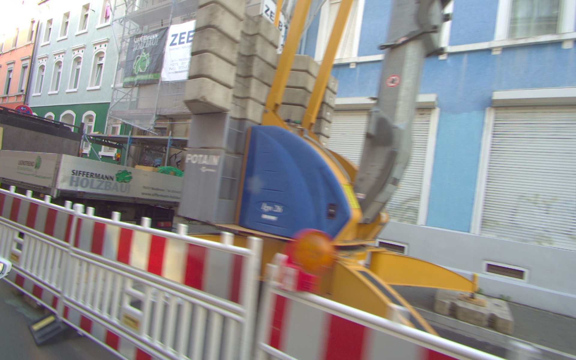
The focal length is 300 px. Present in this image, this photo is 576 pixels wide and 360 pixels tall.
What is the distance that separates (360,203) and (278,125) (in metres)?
1.51

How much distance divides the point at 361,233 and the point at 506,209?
12.4ft

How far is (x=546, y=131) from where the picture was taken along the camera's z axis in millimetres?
5724

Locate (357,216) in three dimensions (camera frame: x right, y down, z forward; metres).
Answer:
(0.77, 0.30, 3.31)

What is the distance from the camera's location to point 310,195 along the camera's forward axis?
337 centimetres

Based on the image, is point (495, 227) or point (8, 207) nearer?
point (8, 207)

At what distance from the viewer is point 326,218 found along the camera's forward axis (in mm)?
3283

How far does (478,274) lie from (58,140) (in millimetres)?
11734

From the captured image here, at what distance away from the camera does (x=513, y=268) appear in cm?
580

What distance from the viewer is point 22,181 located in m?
5.15

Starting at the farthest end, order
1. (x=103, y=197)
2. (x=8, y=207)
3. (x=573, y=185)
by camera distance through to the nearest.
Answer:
(x=573, y=185) > (x=103, y=197) > (x=8, y=207)

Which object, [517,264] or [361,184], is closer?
[361,184]

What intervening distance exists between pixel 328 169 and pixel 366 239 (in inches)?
54.7

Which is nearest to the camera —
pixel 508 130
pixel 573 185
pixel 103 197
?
pixel 103 197

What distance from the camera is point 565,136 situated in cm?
560

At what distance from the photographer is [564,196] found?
554 centimetres

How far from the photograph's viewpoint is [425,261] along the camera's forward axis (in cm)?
656

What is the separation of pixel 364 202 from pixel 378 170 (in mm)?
408

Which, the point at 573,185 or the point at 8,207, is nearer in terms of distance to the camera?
the point at 8,207

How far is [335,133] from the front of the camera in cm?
800

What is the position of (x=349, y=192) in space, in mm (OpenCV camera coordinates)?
(715, 46, 3496)

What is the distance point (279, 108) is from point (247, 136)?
72 centimetres

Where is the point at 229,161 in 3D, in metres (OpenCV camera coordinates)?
(-0.83, -0.36, 4.12)
